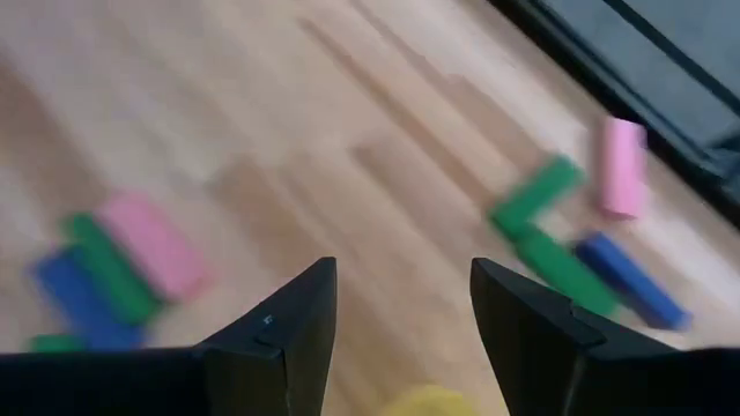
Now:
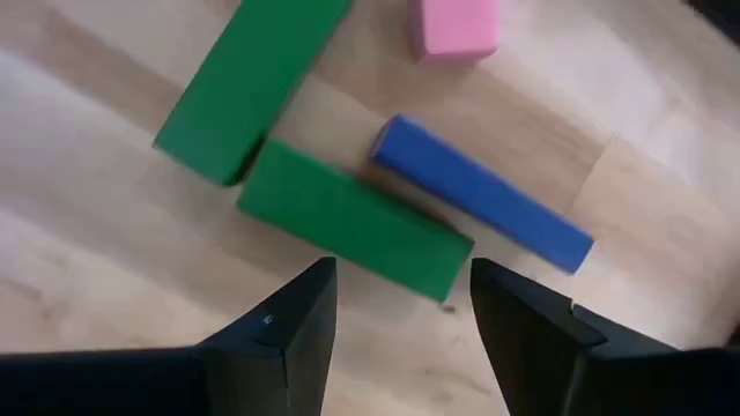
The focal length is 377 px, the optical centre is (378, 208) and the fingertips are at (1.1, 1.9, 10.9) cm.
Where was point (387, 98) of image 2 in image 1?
[580, 224]
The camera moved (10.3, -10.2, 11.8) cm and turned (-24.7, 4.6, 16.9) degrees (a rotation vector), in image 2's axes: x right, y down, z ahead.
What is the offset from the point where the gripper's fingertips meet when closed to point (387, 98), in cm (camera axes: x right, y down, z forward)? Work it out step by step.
In image 1: (580, 224)
Lens distortion: small
Corrected for the turn = (580, 224) rotated by (24.7, -4.6, -16.9) degrees = (533, -4)
Disparity in x = 533 − 387 = 146 px
Pixels from centre = 533 − 378 = 155 px
Depth = (focal length × move right − pixels from centre × move ahead) ÷ disparity = (377 × 10.3 − 155 × 11.8) ÷ 146 = (3883.1 − 1829) ÷ 146 = 2054.1 ÷ 146 = 14.1 cm
Right of the camera = (x − centre x) × depth ÷ focal length = (387 − 378) × 14.1 ÷ 377 = 0.3 cm
Down from the camera = (y − centre y) × depth ÷ focal length = (98 − 208) × 14.1 ÷ 377 = -4.1 cm
From the fingertips = (right, down, depth) − fingertips = (0.3, -4.1, 14.1) − (1.1, 1.9, 10.9) = (-0.8, -6.0, 3.2) cm
If I closed now, would that point be between the fingertips? no
